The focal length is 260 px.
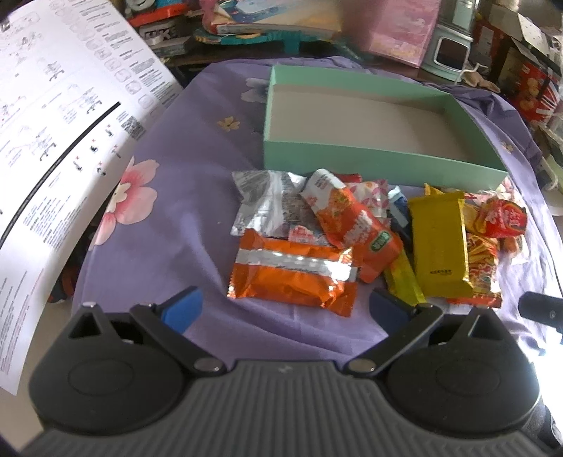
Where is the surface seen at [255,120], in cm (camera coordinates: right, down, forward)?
(-4.6, -16.6, 39.1)

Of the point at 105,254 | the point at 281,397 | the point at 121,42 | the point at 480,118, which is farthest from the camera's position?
the point at 480,118

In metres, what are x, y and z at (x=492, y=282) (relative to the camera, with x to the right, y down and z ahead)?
(0.220, 0.061, 0.206)

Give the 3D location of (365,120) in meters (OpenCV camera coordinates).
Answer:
(0.140, -0.181, 0.411)

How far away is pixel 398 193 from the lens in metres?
0.289

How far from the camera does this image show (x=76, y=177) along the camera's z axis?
331 mm

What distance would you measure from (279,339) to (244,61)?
592mm

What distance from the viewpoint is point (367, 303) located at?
0.236 metres

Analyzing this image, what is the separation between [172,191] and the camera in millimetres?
310

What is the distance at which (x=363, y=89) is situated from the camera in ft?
1.445

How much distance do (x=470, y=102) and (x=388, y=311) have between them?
0.724 metres

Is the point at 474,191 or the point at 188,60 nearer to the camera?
the point at 474,191

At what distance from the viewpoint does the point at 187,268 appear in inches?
9.90

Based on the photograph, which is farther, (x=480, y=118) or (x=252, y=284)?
(x=480, y=118)

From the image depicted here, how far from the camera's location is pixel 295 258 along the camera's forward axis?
0.233 meters

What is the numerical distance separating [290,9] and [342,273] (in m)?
0.624

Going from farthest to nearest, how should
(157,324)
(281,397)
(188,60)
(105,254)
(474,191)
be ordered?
(188,60) → (474,191) → (105,254) → (157,324) → (281,397)

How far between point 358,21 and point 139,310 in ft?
2.600

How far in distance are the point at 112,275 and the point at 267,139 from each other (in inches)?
9.20

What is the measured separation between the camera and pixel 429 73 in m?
0.605

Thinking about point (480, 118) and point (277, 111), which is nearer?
point (277, 111)

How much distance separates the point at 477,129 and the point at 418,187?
207 millimetres

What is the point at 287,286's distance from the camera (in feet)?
0.732
